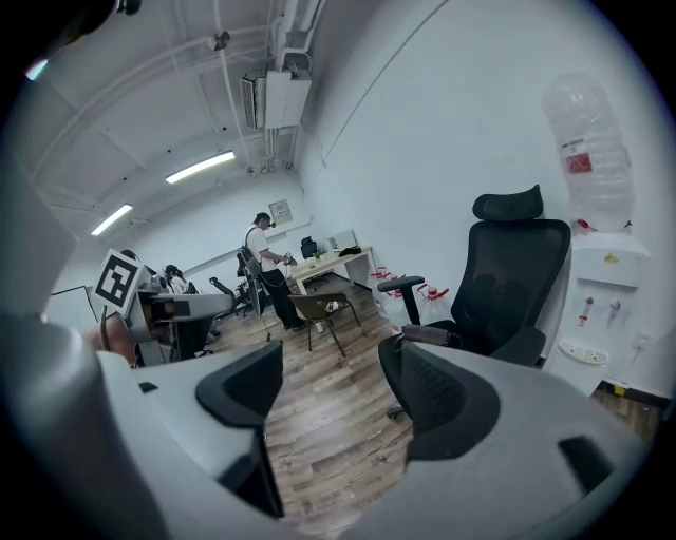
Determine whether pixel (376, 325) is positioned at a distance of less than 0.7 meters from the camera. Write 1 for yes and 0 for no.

0

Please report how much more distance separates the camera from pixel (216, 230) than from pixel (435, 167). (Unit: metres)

~2.41 meters.

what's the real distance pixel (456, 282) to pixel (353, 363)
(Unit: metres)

~1.05 meters.

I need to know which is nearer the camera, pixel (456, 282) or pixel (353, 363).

Pixel (456, 282).

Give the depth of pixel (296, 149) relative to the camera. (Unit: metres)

~2.89 meters.

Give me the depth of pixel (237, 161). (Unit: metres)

~2.72 meters.

